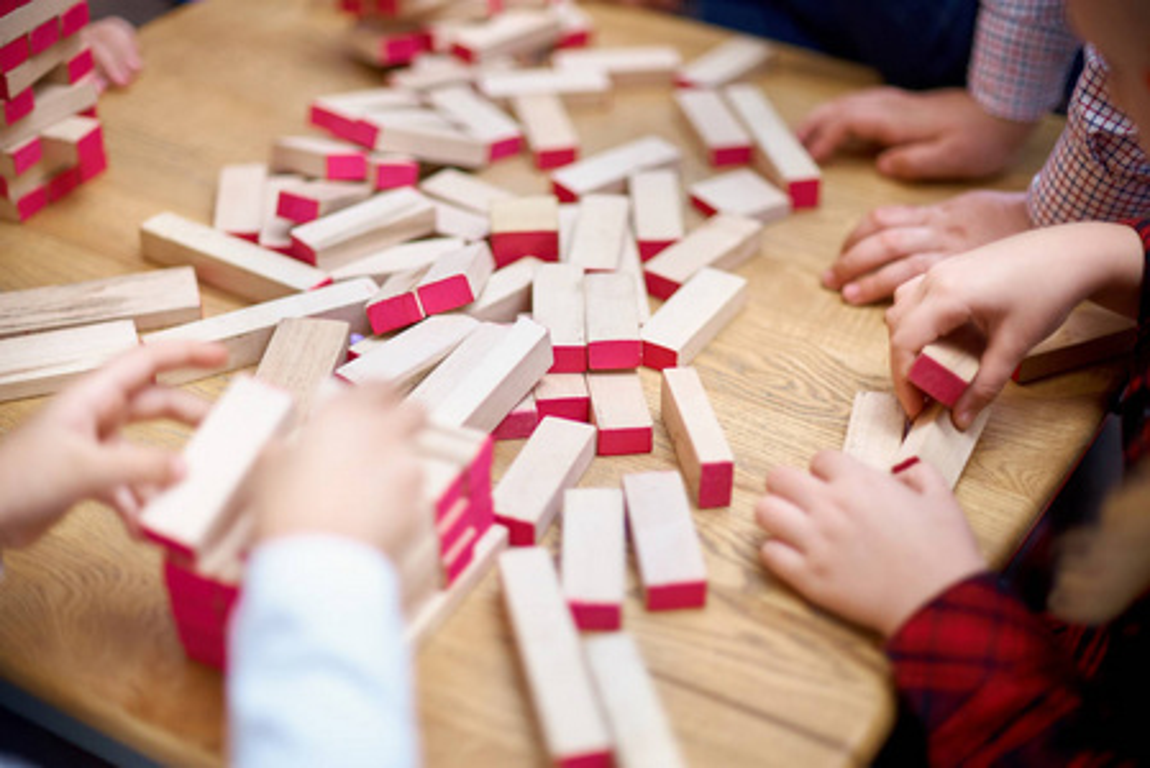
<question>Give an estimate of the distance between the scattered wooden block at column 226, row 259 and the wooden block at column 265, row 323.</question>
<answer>The distance is about 39 mm.</answer>
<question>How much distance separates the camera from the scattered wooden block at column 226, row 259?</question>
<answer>Around 569 mm.</answer>
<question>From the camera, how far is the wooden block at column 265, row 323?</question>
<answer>Roughly 543 mm from the viewpoint.</answer>
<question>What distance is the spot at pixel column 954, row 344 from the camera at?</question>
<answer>The spot at pixel column 954, row 344 sits about 519 mm away.</answer>
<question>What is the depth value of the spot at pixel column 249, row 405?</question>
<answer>Depth: 446 mm.</answer>
